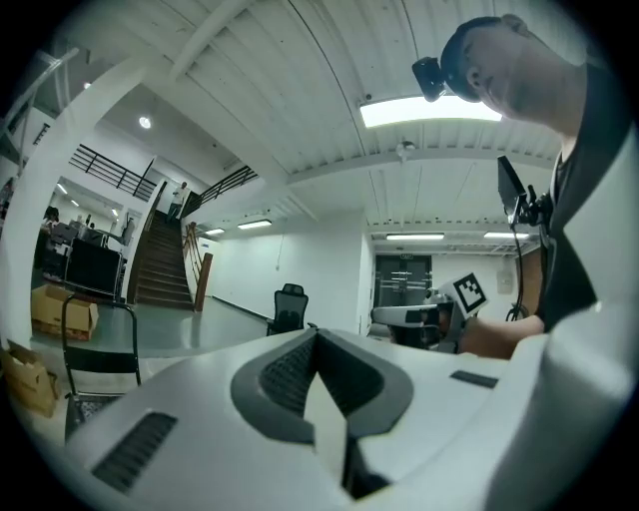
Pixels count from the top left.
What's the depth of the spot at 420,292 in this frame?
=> The spot at 420,292 sits about 4.18 m away.
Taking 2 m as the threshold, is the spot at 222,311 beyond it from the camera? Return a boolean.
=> true
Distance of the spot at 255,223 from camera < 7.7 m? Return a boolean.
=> true
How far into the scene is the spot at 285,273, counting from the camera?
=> It's about 3.38 m away.
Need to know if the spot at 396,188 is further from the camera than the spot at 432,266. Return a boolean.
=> false
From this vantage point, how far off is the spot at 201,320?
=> 2.16 m.
